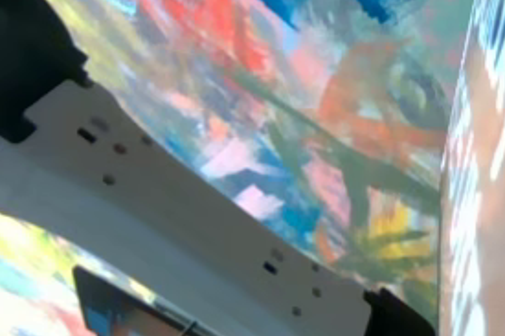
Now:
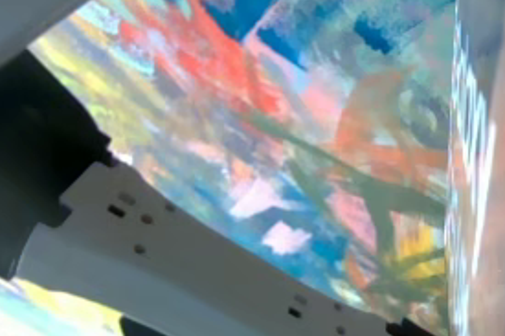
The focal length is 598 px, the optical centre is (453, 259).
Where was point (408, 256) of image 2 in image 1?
[380, 234]
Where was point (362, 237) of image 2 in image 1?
[336, 211]
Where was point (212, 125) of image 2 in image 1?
[192, 77]
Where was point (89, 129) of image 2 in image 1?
[63, 42]
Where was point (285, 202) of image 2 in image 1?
[260, 166]
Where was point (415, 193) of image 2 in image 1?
[396, 171]
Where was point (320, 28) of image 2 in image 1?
out of view
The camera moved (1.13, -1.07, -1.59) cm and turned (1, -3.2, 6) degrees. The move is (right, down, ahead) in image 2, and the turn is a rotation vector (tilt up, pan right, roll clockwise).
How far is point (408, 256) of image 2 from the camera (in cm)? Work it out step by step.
Same point in image 1: (380, 234)
Lens distortion: small
Without the rotation = (380, 234) rotated by (-1, 3.2, -6) degrees = (412, 251)
Parallax in y = 251 - 256 = -5 px, too small to triangulate
Depth by eye ≈ 132.8 cm
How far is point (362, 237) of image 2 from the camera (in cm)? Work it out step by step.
Same point in image 1: (336, 211)
Lens distortion: small
Without the rotation = (336, 211) rotated by (-1, 3.2, -6) degrees = (367, 232)
Parallax in x = 367 - 362 = 5 px, too small to triangulate
Depth by eye ≈ 131.3 cm
